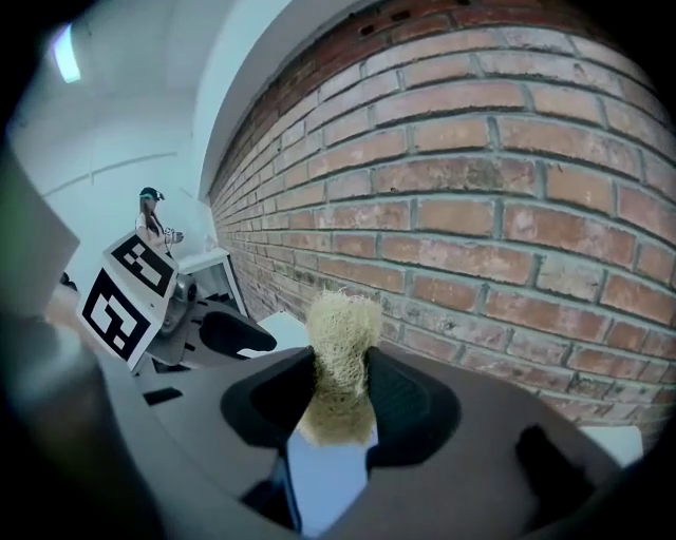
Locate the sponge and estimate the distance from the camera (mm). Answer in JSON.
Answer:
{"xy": [338, 359], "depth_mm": 96}

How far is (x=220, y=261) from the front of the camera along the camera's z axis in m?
1.282

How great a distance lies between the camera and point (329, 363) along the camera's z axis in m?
0.096

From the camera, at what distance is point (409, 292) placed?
0.902 ft

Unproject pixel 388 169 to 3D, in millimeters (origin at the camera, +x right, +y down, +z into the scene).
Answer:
(79, -165, 231)

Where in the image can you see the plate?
[317,475]

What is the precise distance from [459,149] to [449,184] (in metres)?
0.052

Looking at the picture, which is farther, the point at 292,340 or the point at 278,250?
the point at 278,250

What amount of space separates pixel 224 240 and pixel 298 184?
1437 mm

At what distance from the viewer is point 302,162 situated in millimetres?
356

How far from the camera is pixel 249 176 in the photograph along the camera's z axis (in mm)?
594

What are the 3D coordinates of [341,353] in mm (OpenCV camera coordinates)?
(1, 55, 97)

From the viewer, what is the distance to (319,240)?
399mm

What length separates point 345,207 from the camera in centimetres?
31.2

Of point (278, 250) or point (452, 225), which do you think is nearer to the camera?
point (452, 225)

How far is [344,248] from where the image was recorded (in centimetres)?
34.8

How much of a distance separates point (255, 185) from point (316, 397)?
732 millimetres

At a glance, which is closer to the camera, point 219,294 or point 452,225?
point 452,225

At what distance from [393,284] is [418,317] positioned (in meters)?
0.080
